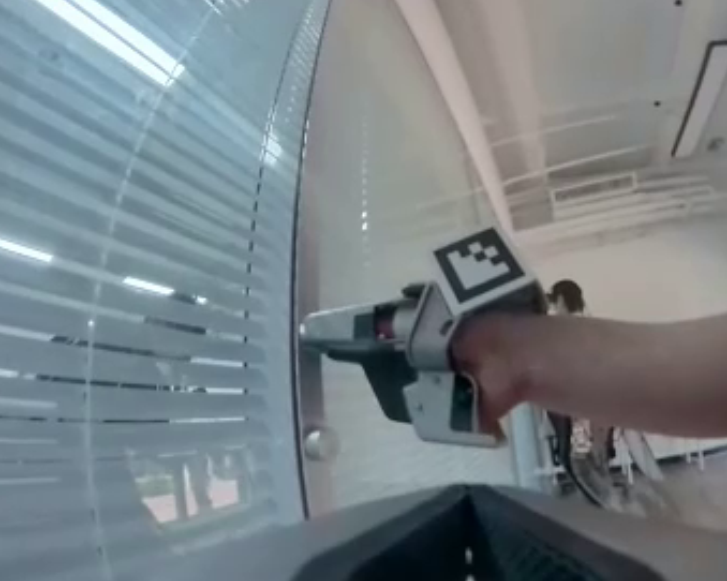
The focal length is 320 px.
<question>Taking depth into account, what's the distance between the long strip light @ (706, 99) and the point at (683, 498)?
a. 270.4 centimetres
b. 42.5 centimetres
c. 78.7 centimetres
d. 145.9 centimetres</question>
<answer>a.</answer>
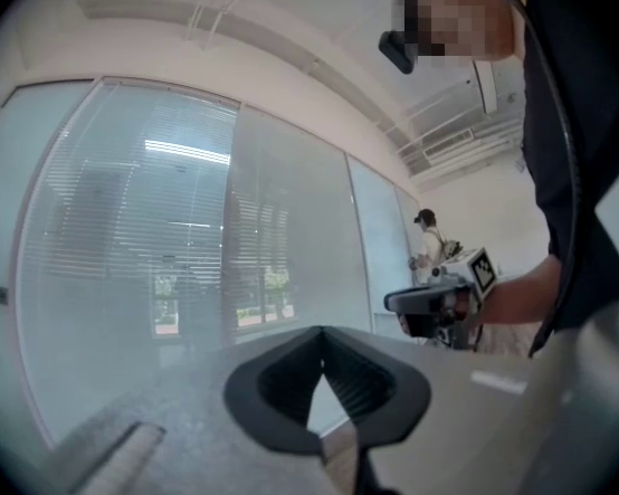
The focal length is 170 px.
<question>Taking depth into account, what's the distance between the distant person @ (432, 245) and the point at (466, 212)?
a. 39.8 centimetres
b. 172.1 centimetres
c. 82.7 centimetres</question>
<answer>b.</answer>
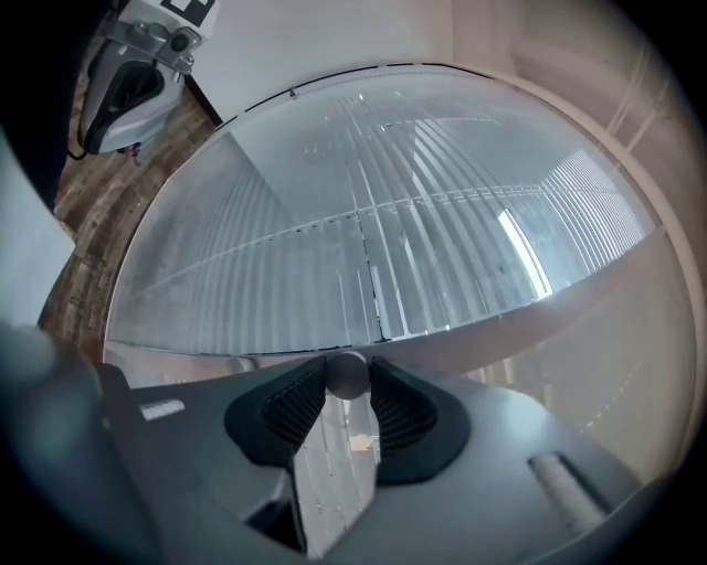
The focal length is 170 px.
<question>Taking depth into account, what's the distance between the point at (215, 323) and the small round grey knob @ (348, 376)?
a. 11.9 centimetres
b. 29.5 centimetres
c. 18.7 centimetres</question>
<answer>c.</answer>
